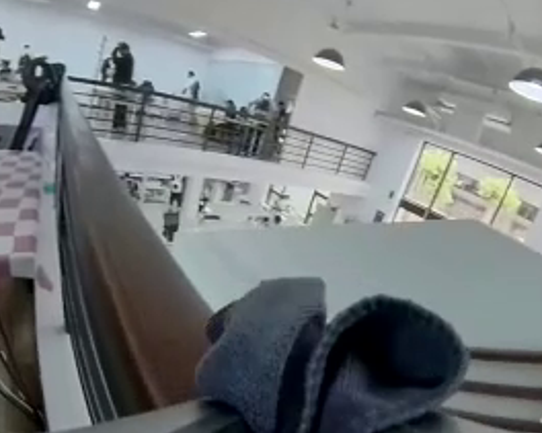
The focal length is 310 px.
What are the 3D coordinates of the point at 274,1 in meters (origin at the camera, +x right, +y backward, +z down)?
(-0.020, -4.710, -3.606)

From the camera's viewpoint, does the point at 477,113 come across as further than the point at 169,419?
Yes

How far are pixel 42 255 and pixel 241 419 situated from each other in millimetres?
810

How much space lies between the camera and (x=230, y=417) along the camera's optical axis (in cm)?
7.7

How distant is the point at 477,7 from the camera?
10.132 feet

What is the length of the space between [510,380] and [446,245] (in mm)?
729

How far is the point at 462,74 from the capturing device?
16.133 ft

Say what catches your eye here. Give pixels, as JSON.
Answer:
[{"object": "cloth", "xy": [325, 356]}, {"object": "handrail", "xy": [109, 271]}]

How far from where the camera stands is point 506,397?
1.027 m

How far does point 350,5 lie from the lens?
4.449 meters

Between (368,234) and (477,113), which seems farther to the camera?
(477,113)

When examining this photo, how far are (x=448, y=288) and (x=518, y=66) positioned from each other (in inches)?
182.64

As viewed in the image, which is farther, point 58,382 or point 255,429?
point 58,382

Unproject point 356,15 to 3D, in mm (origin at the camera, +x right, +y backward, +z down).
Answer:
(1356, -4700, -3443)

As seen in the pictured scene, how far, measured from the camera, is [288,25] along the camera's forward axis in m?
5.012

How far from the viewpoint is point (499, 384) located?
1.064m

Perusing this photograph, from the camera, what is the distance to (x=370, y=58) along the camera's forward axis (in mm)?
5689

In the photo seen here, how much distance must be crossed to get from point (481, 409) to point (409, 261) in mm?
827
